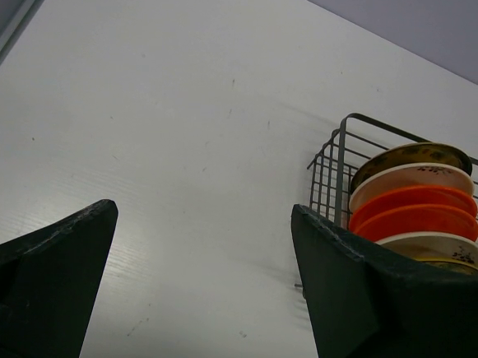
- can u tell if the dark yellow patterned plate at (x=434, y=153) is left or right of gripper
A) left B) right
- B
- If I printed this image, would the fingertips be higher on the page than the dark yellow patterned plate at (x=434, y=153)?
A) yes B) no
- B
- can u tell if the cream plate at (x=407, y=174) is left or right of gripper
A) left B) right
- B
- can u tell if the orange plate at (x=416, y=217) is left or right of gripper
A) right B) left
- A
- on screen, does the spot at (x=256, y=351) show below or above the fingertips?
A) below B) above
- A
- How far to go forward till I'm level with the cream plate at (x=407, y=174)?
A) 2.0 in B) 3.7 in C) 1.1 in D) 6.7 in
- D
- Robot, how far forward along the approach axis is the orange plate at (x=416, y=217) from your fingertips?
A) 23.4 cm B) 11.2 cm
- B
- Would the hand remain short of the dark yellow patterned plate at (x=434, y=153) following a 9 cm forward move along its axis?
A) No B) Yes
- B
